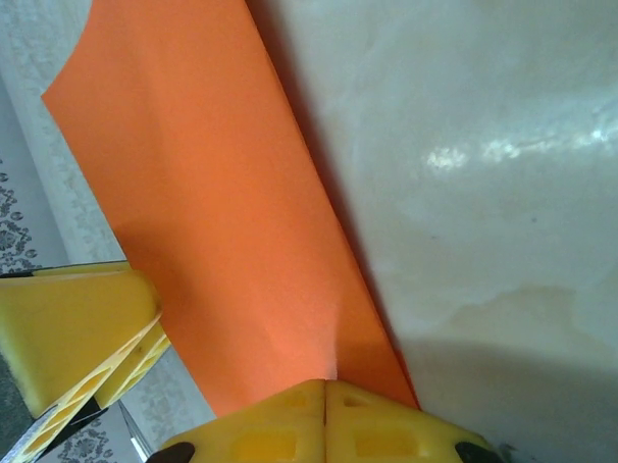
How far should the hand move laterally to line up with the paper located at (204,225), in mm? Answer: Approximately 32 millimetres left.
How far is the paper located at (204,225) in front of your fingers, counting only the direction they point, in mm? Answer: Around 27 millimetres to go.
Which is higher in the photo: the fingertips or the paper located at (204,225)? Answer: The paper located at (204,225) is higher in the photo.
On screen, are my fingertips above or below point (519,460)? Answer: The fingertips appear above point (519,460) in the photo.
